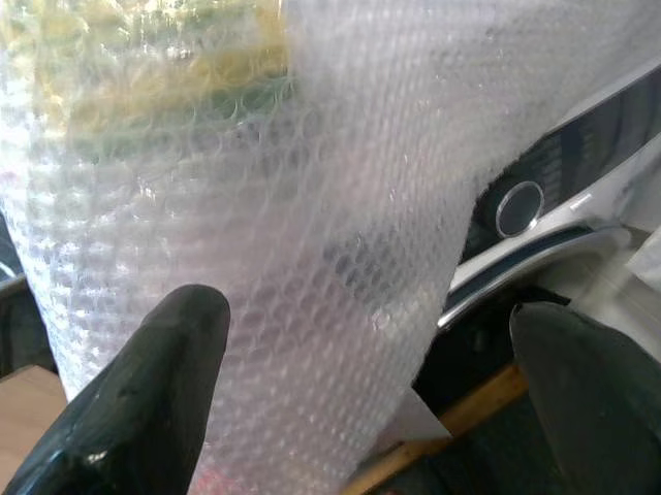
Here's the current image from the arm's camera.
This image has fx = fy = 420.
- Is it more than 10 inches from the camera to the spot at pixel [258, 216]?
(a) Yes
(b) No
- b
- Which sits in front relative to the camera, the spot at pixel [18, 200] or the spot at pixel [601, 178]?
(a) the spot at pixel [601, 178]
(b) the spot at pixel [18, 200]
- b
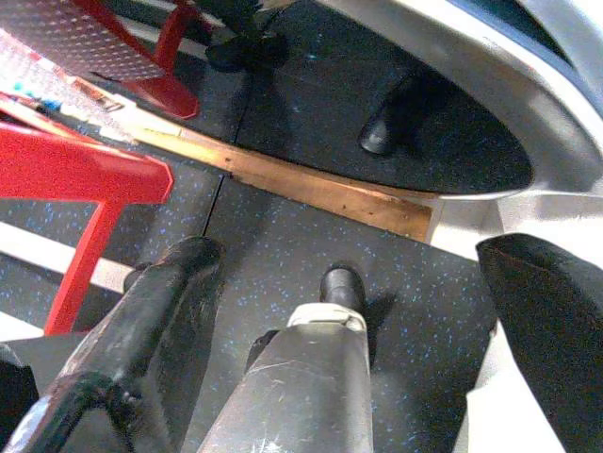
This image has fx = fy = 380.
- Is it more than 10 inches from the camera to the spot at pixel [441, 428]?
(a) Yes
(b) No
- a
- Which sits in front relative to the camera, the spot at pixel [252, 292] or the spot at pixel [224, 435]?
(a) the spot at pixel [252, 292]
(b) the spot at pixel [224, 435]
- b
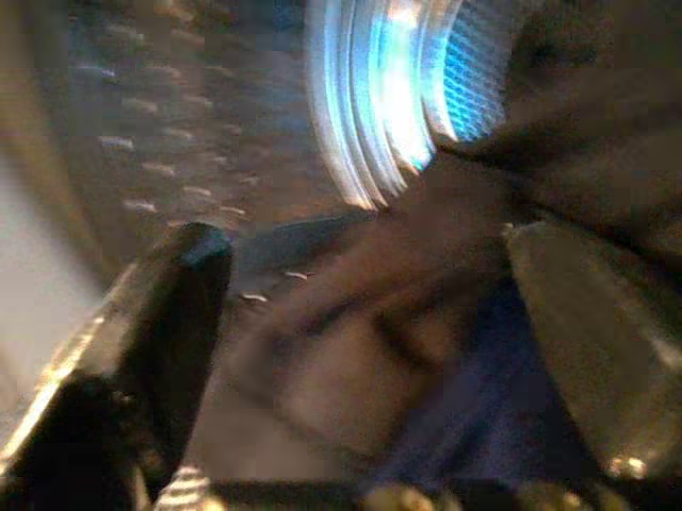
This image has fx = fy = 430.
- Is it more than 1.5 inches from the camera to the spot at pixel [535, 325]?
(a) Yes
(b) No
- a
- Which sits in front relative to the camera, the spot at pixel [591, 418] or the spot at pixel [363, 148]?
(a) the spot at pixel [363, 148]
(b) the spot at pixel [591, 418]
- b
